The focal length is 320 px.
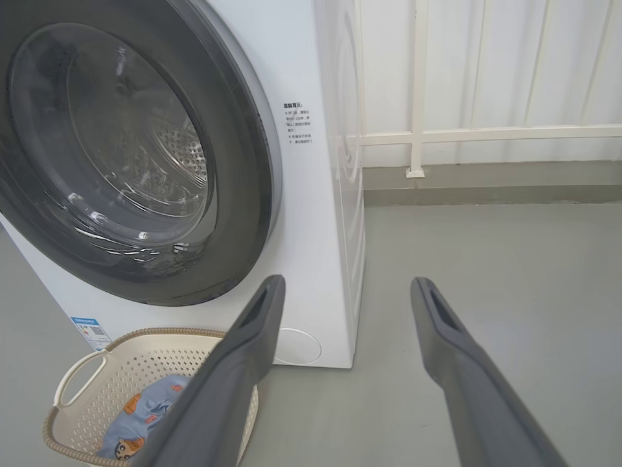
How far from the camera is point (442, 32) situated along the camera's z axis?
96.2cm

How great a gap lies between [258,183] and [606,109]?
4.065ft

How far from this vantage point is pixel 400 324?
694mm

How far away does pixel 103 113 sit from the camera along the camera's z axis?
1.536 feet

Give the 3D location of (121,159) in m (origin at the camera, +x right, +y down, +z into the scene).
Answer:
(-0.288, -0.113, 0.506)

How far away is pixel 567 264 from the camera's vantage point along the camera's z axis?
776 millimetres

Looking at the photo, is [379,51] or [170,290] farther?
[379,51]

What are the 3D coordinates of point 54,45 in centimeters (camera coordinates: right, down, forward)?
(-32.2, -23.6, 40.9)

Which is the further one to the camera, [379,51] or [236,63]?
[379,51]

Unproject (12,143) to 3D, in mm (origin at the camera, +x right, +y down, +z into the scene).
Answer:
(-426, -128, 470)

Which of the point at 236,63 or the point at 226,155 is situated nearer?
the point at 236,63

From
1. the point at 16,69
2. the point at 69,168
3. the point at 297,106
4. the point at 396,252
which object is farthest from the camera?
the point at 396,252

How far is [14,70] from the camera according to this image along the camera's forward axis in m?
0.417

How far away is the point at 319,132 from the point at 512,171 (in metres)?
1.086

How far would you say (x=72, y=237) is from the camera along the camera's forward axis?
51.5 centimetres

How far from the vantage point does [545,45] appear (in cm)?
89.7

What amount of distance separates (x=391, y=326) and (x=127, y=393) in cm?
52.1

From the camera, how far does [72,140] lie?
51.0 centimetres

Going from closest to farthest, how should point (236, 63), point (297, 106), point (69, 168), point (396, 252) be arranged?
1. point (236, 63)
2. point (297, 106)
3. point (69, 168)
4. point (396, 252)

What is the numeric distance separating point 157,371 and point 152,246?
275 millimetres

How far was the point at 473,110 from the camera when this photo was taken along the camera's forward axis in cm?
104.2

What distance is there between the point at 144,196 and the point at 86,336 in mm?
396

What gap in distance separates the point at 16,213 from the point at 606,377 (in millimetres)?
1006
